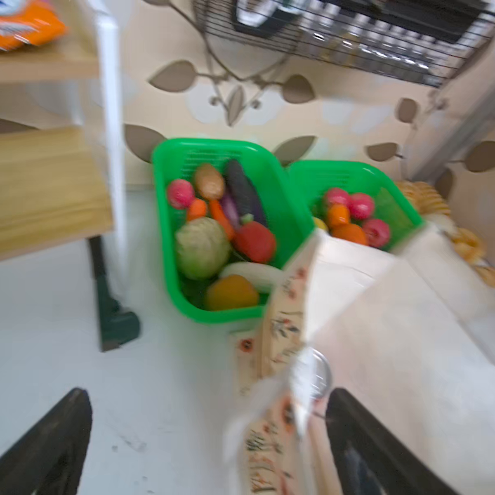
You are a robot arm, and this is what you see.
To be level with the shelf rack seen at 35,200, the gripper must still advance 0.26 metres.
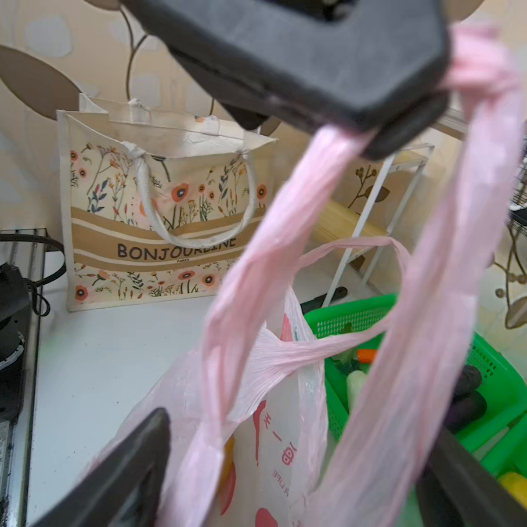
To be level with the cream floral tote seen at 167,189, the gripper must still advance 0.35 metres.
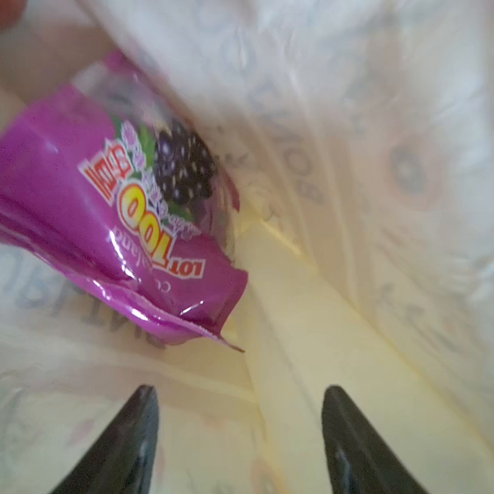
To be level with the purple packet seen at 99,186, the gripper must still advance 0.05 metres.
